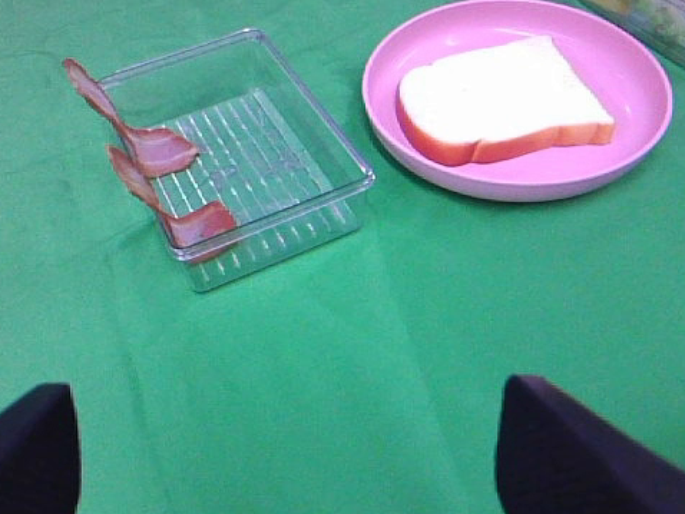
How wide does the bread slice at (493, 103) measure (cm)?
13.1 cm
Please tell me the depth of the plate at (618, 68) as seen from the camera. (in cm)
52.7 cm
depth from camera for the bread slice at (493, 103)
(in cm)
49.9 cm
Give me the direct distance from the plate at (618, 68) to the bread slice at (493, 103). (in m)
0.108 m
